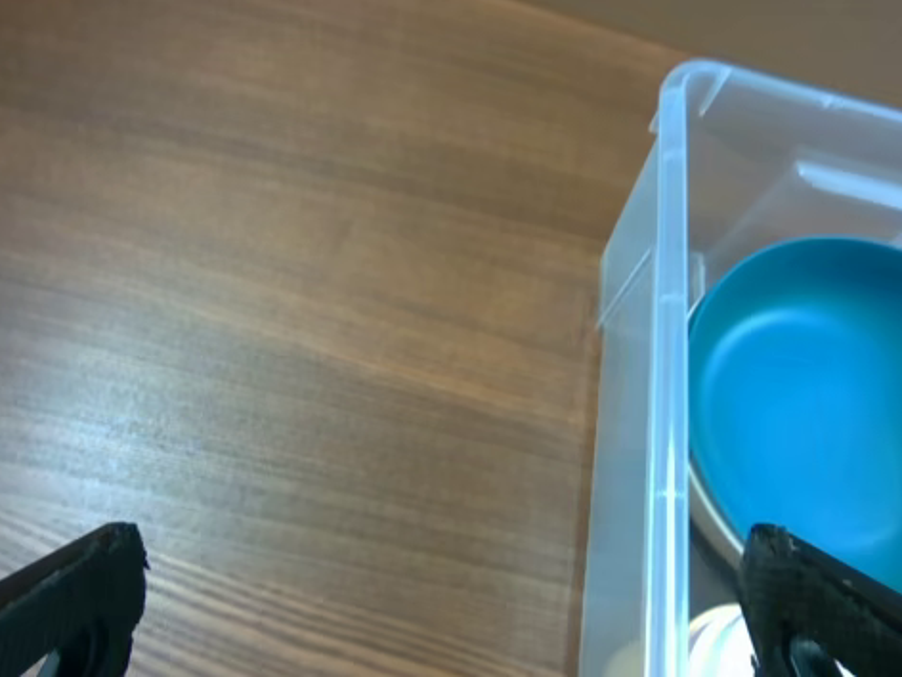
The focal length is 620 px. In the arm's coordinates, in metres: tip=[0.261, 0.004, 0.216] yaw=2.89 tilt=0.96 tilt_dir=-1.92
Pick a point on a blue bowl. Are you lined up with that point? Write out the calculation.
Blue bowl: at (872, 391)
Going straight down, the gripper lands at: (372, 632)
Gap right in the picture ~ 0.277 m
Gap up in the picture ~ 0.129 m
Picture right, in the arm's axes = (cos(yaw), sin(yaw)) = (cos(2.89), sin(2.89)) = (-0.969, 0.249)
Picture up, in the arm's axes = (-sin(yaw), cos(yaw)) = (-0.249, -0.969)
Move = gap right * picture right + gap up * picture up = 0.277 * (-0.969, 0.249) + 0.129 * (-0.249, -0.969) = (-0.301, -0.056) m
New position = tip + move = (0.261, 0.004) + (-0.301, -0.056) = (-0.040, -0.052) m
Distance to move = sqrt((-0.301)**2 + (-0.056)**2) = 0.306 m
Lined up (within 0.02 m)? 0.306 >= 0.02, so no
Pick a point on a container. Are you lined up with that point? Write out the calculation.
Container: at (786, 161)
Going straight down, the gripper lands at: (372, 632)
Gap right in the picture ~ 0.210 m
Gap up in the picture ~ 0.238 m
Picture right, in the arm's axes = (cos(yaw), sin(yaw)) = (cos(2.89), sin(2.89)) = (-0.969, 0.249)
Picture up, in the arm's axes = (-sin(yaw), cos(yaw)) = (-0.249, -0.969)
Move = gap right * picture right + gap up * picture up = 0.210 * (-0.969, 0.249) + 0.238 * (-0.249, -0.969) = (-0.263, -0.178) m
New position = tip + move = (0.261, 0.004) + (-0.263, -0.178) = (-0.002, -0.174) m
Distance to move = sqrt((-0.263)**2 + (-0.178)**2) = 0.318 m
Lined up (within 0.02 m)? 0.318 >= 0.02, so no
